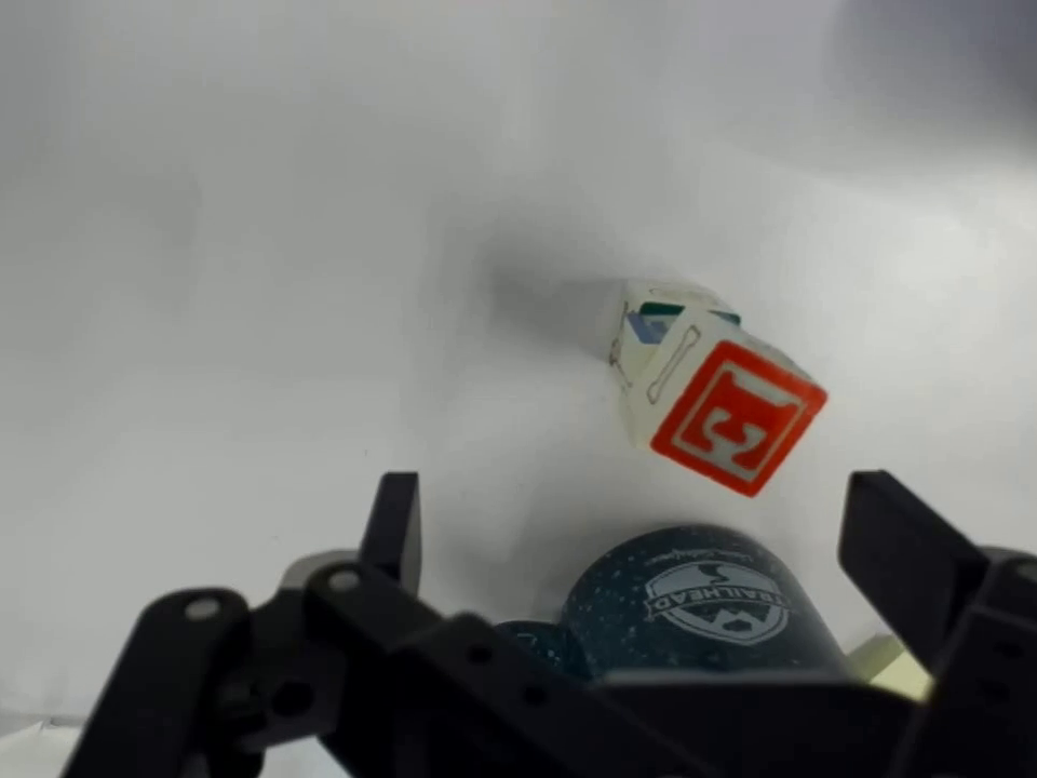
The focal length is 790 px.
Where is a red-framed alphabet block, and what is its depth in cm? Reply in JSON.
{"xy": [736, 415], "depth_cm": 17.7}
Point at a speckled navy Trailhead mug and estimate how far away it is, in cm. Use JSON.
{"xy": [721, 604], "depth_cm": 24.4}
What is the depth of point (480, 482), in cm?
28.5
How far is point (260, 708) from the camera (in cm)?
11.2
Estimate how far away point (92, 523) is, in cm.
28.9
